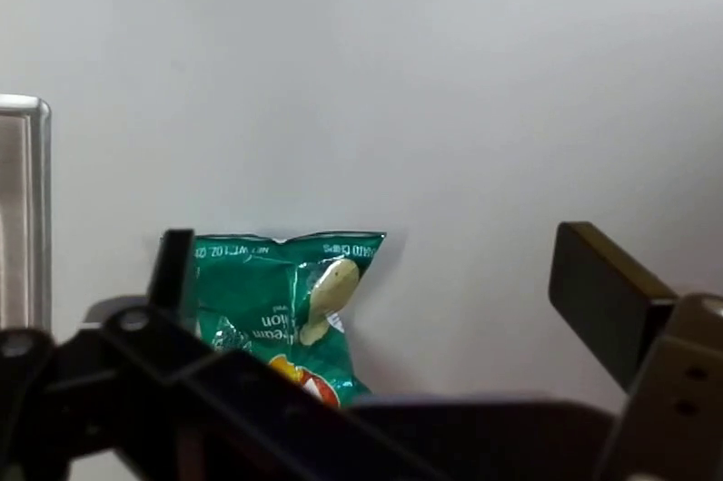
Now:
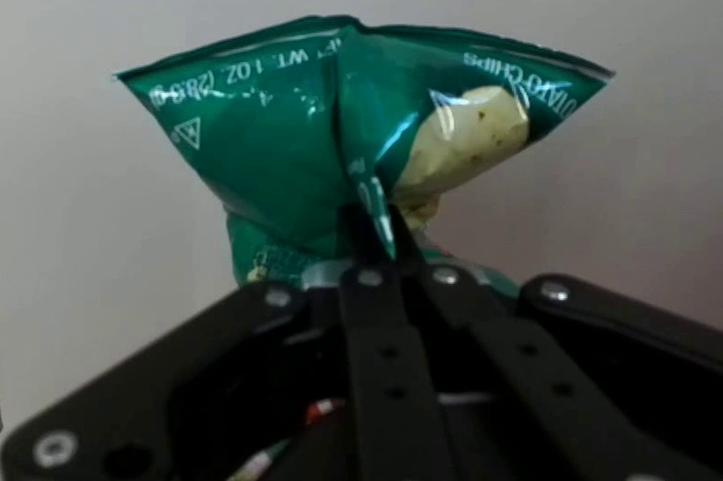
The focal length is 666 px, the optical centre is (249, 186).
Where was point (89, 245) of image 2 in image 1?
hidden
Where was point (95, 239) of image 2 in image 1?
hidden
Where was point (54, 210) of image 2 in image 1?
hidden
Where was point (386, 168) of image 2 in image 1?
moved
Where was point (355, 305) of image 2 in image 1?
on the gripper
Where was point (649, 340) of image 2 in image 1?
on the gripper
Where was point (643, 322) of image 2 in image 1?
on the gripper
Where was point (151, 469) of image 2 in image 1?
on the gripper
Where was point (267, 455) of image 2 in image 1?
on the gripper
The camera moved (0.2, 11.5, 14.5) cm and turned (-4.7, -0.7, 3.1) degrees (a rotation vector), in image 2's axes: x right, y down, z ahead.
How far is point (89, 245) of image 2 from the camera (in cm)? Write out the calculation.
Same point in image 1: hidden, so can't triangulate
Depth by eye ≈ 33.3 cm
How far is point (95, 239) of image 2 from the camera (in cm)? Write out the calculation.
Same point in image 1: hidden, so can't triangulate
Depth by eye ≈ 33.2 cm
